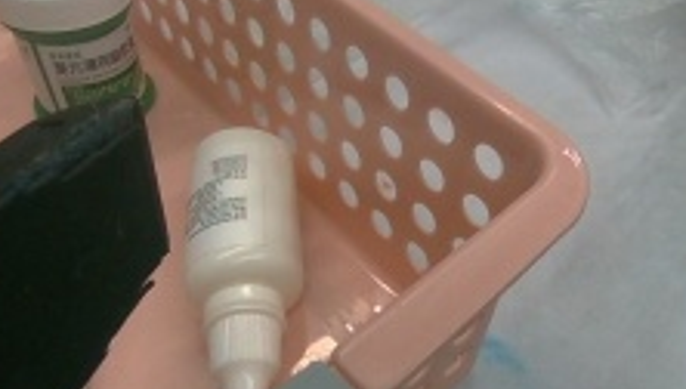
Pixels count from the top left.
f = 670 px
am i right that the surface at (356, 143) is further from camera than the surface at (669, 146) no
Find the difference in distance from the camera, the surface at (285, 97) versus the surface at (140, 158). roughly 0.120 meters
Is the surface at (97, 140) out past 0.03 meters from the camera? yes
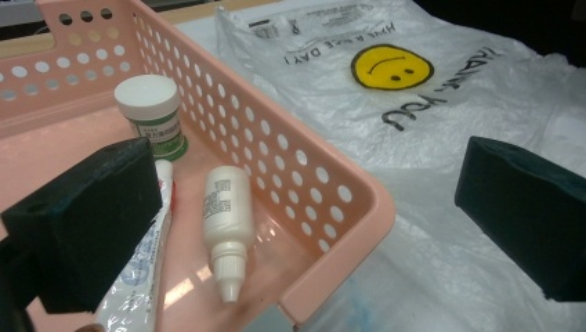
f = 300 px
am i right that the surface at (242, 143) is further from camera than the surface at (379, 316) yes
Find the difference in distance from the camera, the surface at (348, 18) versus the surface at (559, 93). roughly 0.089 meters
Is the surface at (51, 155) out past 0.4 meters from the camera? no
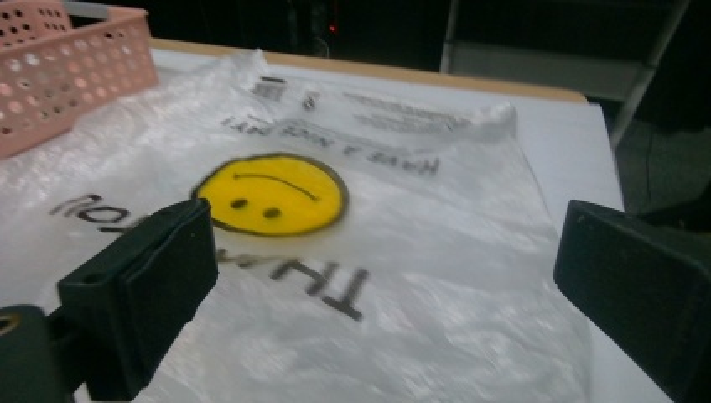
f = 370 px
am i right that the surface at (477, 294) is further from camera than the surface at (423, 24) no
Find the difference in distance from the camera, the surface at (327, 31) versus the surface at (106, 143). roughly 1.569 meters
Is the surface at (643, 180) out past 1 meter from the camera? yes
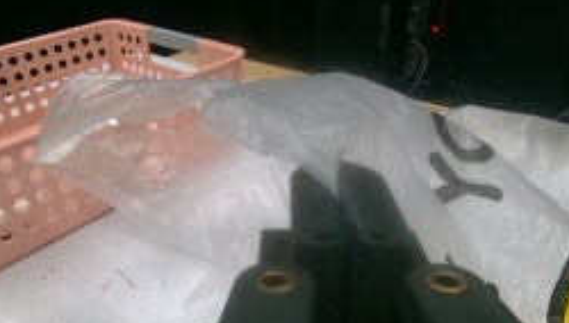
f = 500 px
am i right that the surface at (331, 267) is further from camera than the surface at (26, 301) no
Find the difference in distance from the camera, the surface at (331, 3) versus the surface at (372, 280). roughly 1.483 meters
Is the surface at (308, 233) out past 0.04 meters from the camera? yes
